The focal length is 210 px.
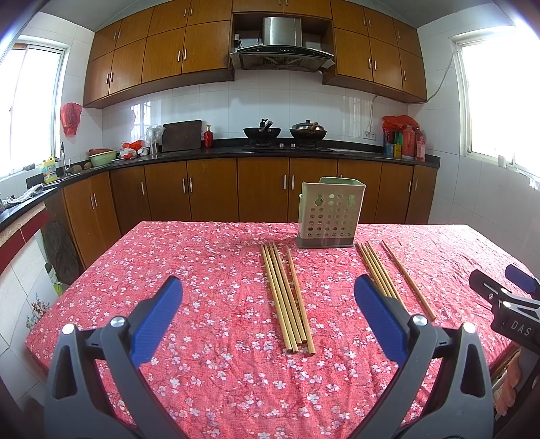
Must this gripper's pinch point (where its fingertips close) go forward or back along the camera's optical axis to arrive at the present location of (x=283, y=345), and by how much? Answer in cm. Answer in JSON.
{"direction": "forward", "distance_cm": 8.8}

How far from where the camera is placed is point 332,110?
1.861 m

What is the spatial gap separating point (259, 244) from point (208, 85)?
196.1 cm

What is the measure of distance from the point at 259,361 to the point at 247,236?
1.073 ft

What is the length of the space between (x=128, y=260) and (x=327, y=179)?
1.557 ft

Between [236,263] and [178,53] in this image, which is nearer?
[236,263]

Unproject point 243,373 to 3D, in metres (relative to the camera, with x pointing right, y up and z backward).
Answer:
(-0.029, -0.168, -0.181)

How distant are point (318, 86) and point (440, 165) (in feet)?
4.891

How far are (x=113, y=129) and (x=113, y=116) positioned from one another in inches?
6.65

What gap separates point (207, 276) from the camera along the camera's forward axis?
0.347 meters

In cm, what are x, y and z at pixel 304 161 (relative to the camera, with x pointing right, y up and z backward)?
(26.4, 43.7, -148.4)

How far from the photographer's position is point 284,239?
1.587 feet

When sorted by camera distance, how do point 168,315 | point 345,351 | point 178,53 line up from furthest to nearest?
point 178,53 > point 345,351 > point 168,315

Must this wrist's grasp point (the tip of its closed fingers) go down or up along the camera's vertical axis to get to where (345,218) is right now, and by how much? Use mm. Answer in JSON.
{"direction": "up", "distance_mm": 38}

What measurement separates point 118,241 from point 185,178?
1122 millimetres

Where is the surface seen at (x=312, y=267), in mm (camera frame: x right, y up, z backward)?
(81, -89, -380)

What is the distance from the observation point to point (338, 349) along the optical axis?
21.0cm

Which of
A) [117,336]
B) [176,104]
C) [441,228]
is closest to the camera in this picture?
[117,336]

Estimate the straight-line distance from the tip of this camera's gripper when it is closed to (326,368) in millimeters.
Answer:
158

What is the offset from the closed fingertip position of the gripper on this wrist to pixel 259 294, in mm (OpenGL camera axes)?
(-15, -81, -179)

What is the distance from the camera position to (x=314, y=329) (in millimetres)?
242

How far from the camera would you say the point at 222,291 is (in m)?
0.311

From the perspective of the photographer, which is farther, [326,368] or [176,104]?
[176,104]

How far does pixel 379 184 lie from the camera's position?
1.585 m

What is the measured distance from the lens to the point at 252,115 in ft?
6.045

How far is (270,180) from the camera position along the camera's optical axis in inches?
59.96

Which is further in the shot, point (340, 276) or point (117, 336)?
point (340, 276)
